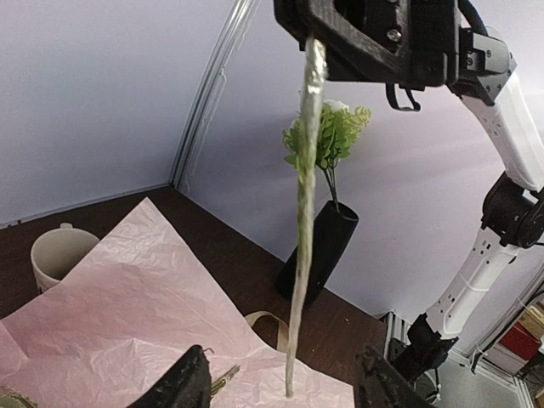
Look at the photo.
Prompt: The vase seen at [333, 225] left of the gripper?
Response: no

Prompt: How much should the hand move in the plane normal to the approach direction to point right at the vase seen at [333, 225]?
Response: 0.094 m right, then 0.146 m down

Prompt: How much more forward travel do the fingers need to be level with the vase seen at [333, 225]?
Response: 0.395 m

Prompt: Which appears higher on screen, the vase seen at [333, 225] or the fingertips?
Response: the vase seen at [333, 225]

